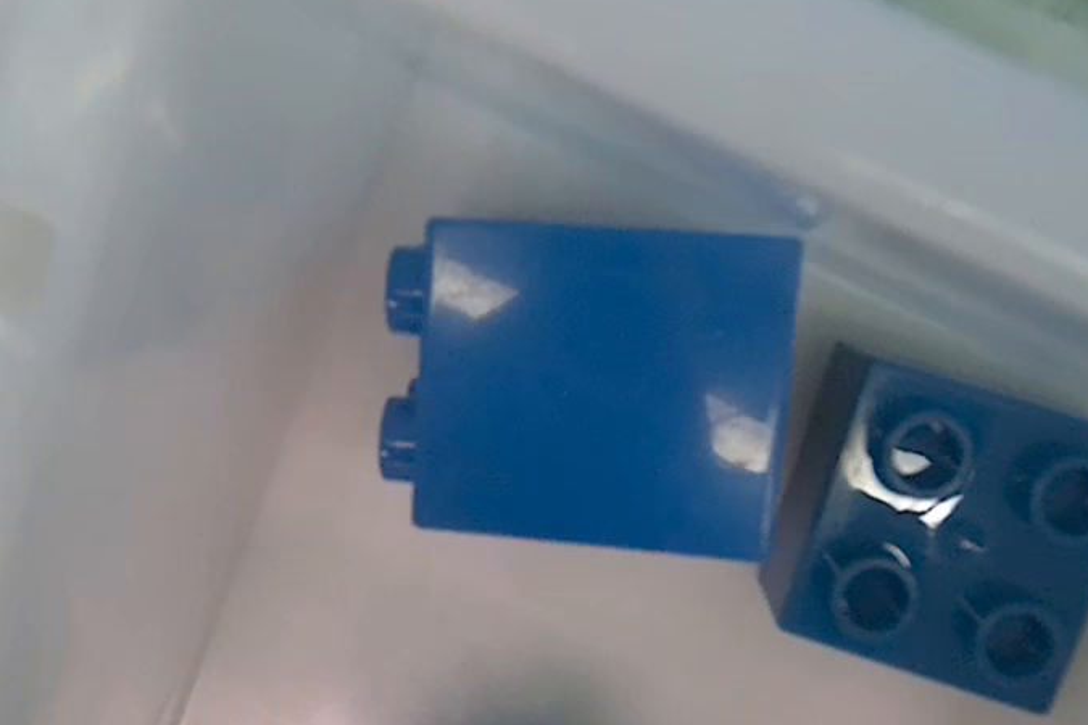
**Question:** With pixel x growing to the right, is the x of the blue lego located at <595, 405> minus the x of the blue brick located at <961, 498> negative or positive?
**Answer:** negative

**Question:** Suppose the picture is mirrored left-to-right. Is the blue lego located at <595, 405> then to the right or left of the blue brick located at <961, 498>?
**Answer:** right

